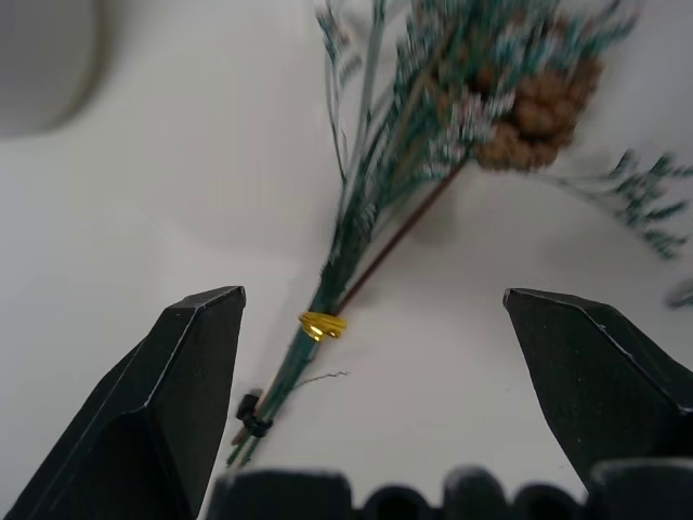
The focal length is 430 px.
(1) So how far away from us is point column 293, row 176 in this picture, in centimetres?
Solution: 15.7 cm
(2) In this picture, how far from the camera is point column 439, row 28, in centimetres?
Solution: 12.6 cm
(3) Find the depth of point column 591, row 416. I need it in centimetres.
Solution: 7.3 cm
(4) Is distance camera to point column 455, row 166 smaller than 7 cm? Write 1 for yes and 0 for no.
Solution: 0
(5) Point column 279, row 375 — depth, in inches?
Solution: 6.7 in
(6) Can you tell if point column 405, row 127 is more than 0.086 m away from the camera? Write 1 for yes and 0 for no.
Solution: 1
